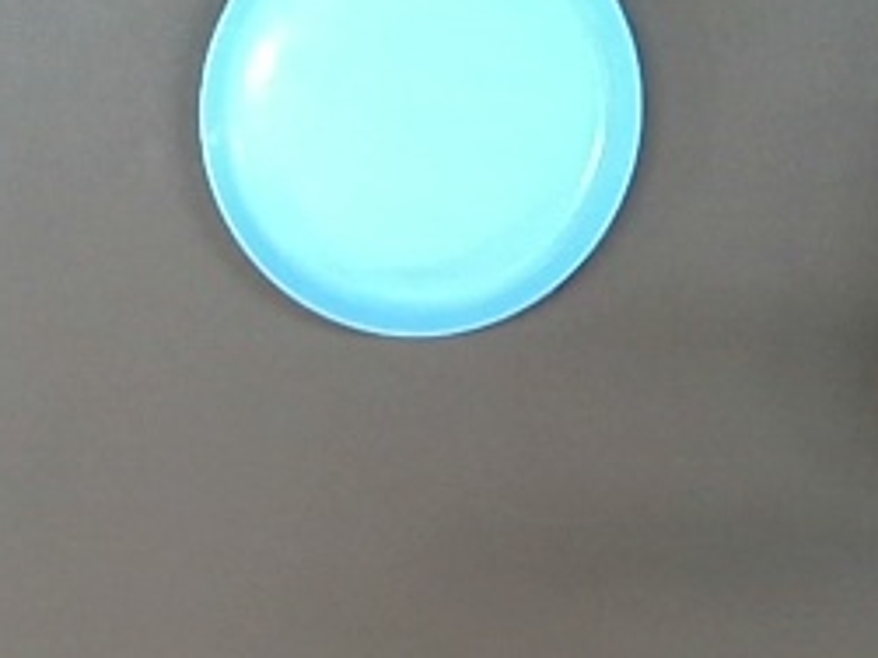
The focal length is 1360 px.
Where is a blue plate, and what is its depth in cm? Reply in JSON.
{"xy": [421, 85], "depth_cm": 57.8}
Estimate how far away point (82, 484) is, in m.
0.633
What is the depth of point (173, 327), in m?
0.614
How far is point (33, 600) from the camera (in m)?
0.648
